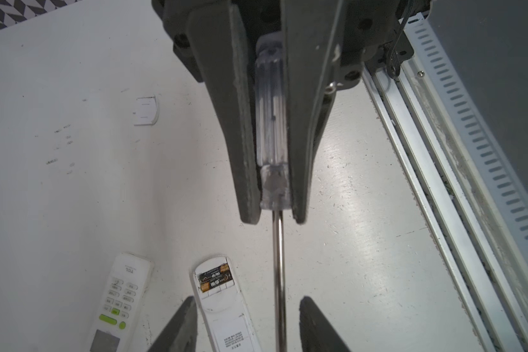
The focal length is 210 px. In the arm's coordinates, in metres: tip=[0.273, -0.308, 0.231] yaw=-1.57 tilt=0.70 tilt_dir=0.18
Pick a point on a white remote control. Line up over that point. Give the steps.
White remote control: pixel (225, 323)
Going straight down, the gripper lands at: (264, 256)
Error right in the image ≈ -0.055 m
Error up in the image ≈ -0.081 m
Image right, in the arm's axes = (cos(yaw), sin(yaw)) = (cos(-1.57), sin(-1.57)) = (0.001, -1.000)
Image up, in the arm's axes = (-sin(yaw), cos(yaw)) = (1.000, 0.001)
Move = error right · image right + error up · image up = -0.055 · (0.001, -1.000) + (-0.081) · (1.000, 0.001) = (-0.081, 0.055) m
Target = tip + move = (0.273, -0.308) + (-0.081, 0.055) = (0.192, -0.253) m
Length of the move = √((-0.081)² + 0.055²) = 0.098 m
Lined up before moving (within 0.02 m)? 0.098 ≥ 0.02, so no
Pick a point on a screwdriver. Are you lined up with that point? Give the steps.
Screwdriver: pixel (271, 124)
Going straight down, the gripper lands at: (264, 256)
Error right in the image ≈ 0.016 m
Error up in the image ≈ 0.067 m
Image right, in the arm's axes = (cos(yaw), sin(yaw)) = (cos(-1.57), sin(-1.57)) = (0.001, -1.000)
Image up, in the arm's axes = (-sin(yaw), cos(yaw)) = (1.000, 0.001)
Move = error right · image right + error up · image up = 0.016 · (0.001, -1.000) + 0.067 · (1.000, 0.001) = (0.067, -0.016) m
Target = tip + move = (0.273, -0.308) + (0.067, -0.016) = (0.340, -0.324) m
Length of the move = √(0.067² + (-0.016)²) = 0.069 m
Lined up (within 0.02 m)? 0.069 ≥ 0.02, so no
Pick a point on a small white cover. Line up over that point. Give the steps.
Small white cover: pixel (144, 111)
Going straight down, the gripper lands at: (264, 256)
Error right in the image ≈ -0.201 m
Error up in the image ≈ 0.224 m
Image right, in the arm's axes = (cos(yaw), sin(yaw)) = (cos(-1.57), sin(-1.57)) = (0.001, -1.000)
Image up, in the arm's axes = (-sin(yaw), cos(yaw)) = (1.000, 0.001)
Move = error right · image right + error up · image up = -0.201 · (0.001, -1.000) + 0.224 · (1.000, 0.001) = (0.224, 0.201) m
Target = tip + move = (0.273, -0.308) + (0.224, 0.201) = (0.497, -0.107) m
Length of the move = √(0.224² + 0.201²) = 0.301 m
Lined up before moving (within 0.02 m)? 0.301 ≥ 0.02, so no
